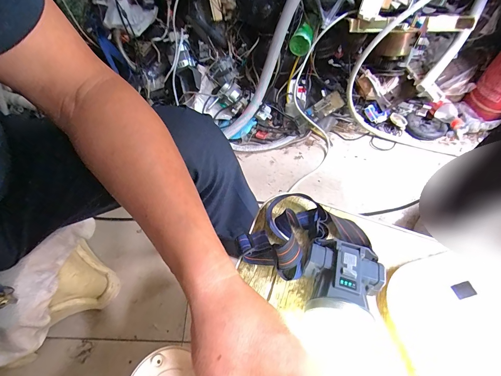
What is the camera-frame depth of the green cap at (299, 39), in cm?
87.4
